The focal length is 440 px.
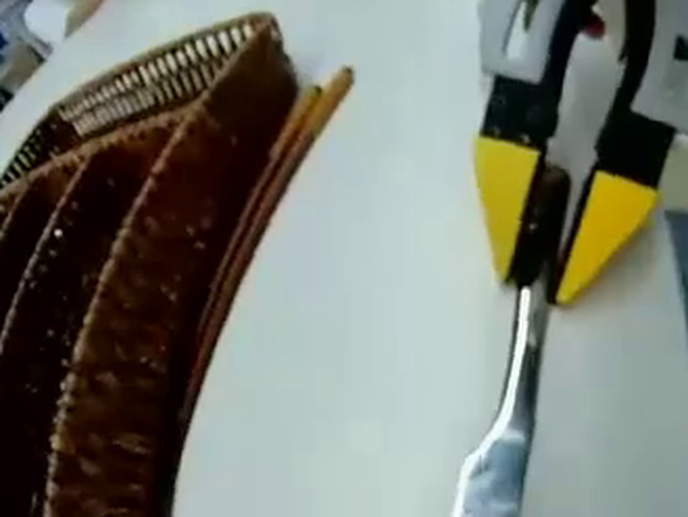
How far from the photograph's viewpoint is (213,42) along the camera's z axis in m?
0.26

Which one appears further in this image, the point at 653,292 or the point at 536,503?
the point at 653,292

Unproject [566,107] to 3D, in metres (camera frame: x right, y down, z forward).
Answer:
(0.105, -0.083, 0.198)

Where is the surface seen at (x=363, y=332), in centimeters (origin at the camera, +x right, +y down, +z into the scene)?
(0.7, 2.6, 15.5)

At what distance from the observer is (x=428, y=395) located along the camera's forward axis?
0.441 feet

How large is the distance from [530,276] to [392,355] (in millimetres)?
55

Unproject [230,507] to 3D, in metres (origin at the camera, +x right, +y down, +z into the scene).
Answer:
(-0.044, 0.082, 0.133)

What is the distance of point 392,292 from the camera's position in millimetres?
160

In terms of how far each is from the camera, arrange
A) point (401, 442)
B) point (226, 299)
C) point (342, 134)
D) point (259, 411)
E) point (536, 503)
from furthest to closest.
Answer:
point (342, 134) > point (226, 299) > point (259, 411) > point (401, 442) > point (536, 503)

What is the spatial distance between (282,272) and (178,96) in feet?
0.66

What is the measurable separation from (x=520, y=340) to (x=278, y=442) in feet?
0.29

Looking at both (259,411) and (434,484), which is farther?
(259,411)

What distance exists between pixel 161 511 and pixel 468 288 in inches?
5.66

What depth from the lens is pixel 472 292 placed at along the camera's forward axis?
0.15m

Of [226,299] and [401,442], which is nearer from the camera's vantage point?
[401,442]

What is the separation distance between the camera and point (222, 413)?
0.15 m

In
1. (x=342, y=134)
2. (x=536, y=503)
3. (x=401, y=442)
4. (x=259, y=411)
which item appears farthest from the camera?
(x=342, y=134)

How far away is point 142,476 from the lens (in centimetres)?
14.0

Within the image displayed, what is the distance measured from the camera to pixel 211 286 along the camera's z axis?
189 mm

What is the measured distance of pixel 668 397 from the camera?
10.9 centimetres

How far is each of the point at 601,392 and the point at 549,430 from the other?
0.86 inches

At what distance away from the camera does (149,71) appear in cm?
28.5

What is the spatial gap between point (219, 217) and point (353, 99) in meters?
0.10
